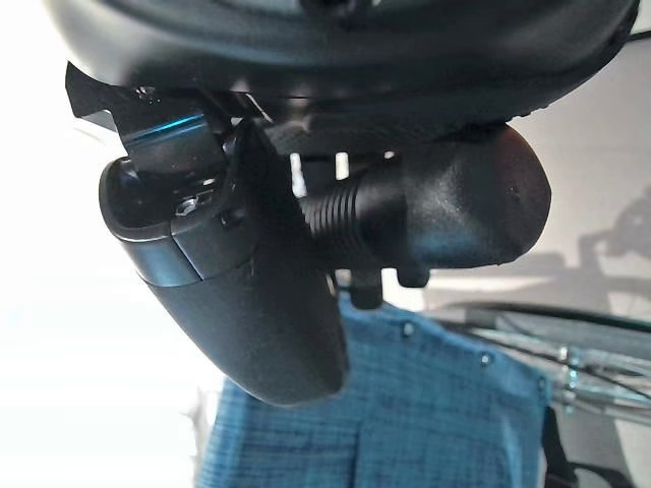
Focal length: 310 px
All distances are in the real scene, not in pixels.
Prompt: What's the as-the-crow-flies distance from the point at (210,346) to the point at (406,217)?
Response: about 0.06 m

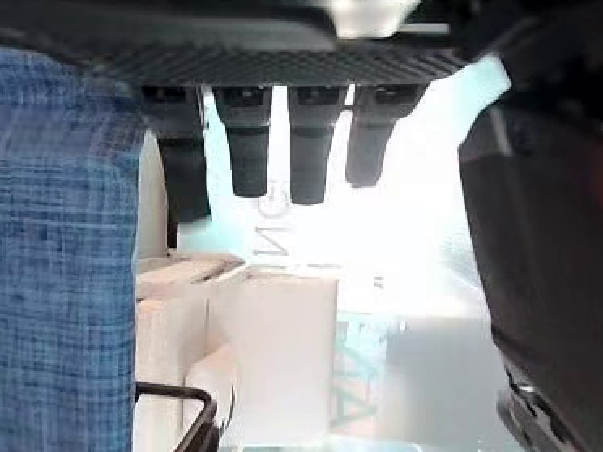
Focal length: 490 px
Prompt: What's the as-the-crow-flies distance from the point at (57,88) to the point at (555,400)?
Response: about 0.21 m

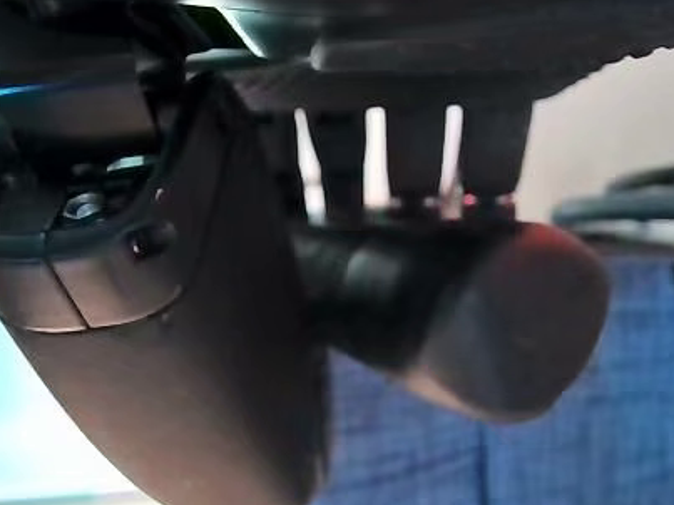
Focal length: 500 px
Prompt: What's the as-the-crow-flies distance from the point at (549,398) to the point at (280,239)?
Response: about 0.06 m

